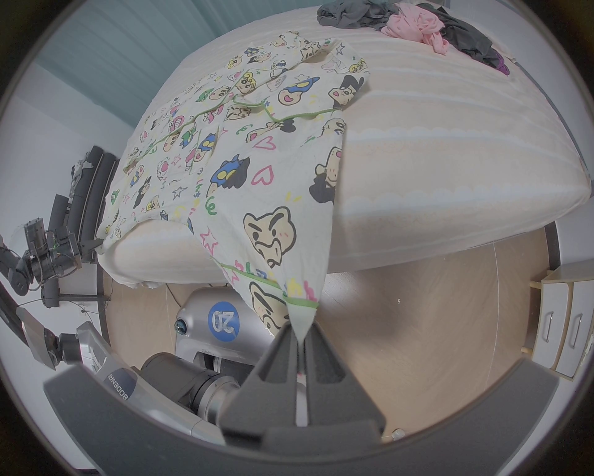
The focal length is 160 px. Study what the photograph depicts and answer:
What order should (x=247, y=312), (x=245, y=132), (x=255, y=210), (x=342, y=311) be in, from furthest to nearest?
(x=342, y=311), (x=247, y=312), (x=245, y=132), (x=255, y=210)

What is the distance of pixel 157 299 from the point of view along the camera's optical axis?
73.5 centimetres

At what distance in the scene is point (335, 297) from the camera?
51.4 cm

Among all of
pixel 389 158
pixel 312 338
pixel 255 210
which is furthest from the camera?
pixel 389 158

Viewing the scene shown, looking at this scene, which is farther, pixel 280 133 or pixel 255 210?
pixel 280 133

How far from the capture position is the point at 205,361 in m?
0.370

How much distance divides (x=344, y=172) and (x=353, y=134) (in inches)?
1.98

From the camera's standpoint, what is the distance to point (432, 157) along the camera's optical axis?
0.123 meters

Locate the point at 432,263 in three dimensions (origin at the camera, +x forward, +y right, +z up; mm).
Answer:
(450, 471, -86)

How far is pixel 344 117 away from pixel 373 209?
11.6 centimetres

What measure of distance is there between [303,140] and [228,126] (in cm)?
12.9

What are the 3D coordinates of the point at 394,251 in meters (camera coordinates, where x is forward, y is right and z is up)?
(0.172, 0.117, -0.015)

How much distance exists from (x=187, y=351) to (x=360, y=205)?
56.3 centimetres

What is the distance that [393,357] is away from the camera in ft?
1.395

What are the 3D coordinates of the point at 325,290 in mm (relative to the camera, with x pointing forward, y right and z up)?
(528, 100, -177)

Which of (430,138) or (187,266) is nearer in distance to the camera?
(430,138)

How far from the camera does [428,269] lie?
451 mm

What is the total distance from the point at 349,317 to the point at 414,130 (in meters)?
0.529

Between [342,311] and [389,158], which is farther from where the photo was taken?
[342,311]

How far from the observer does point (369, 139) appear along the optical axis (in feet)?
0.468

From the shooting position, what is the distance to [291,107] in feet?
0.510

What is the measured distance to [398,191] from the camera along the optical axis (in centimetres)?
13.1

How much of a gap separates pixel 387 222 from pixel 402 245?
0.156 feet
